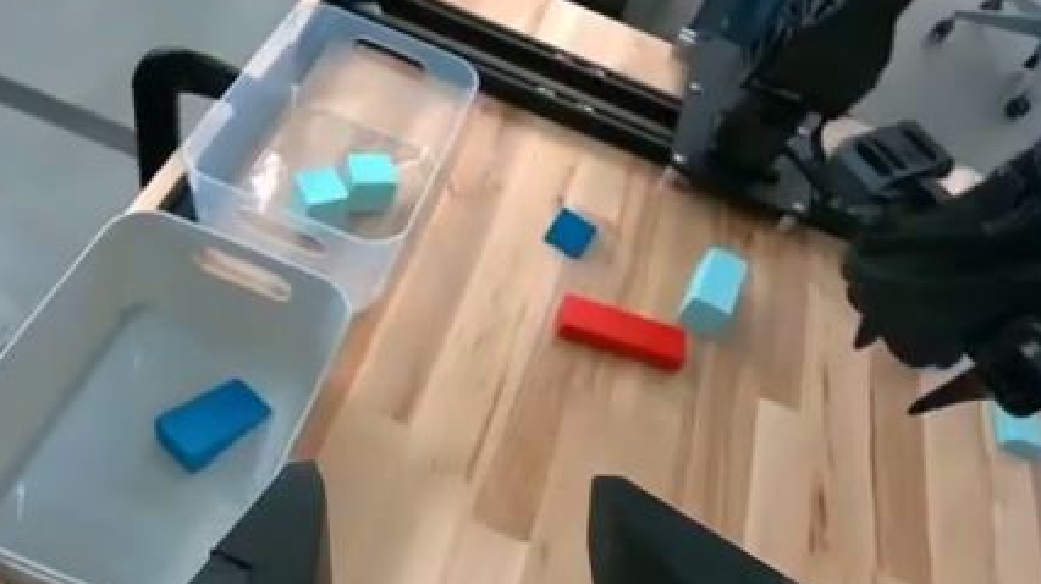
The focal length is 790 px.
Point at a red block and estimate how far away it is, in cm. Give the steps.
Pixel: (597, 323)
Endpoints: (558, 312), (686, 352)
Apparent size = sqrt((686 - 558)^2 + (352 - 312)^2) = 134 px
Actual size ≈ 9.4 cm
Depth = focal length * actual size / apparent size = 790 * 9.4 / 134 = 55.4 cm
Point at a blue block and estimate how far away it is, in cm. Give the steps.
Pixel: (199, 428)
Endpoints: (193, 398), (231, 446)
Apparent size = sqrt((231 - 193)^2 + (446 - 398)^2) = 61 px
Actual size ≈ 3.4 cm
Depth = focal length * actual size / apparent size = 790 * 3.4 / 61 = 44.0 cm
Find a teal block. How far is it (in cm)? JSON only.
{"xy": [375, 174], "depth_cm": 54.7}
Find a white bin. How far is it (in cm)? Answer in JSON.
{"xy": [47, 482], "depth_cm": 41.2}
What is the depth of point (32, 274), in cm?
142.8
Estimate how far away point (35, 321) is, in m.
0.380
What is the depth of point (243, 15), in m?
1.942
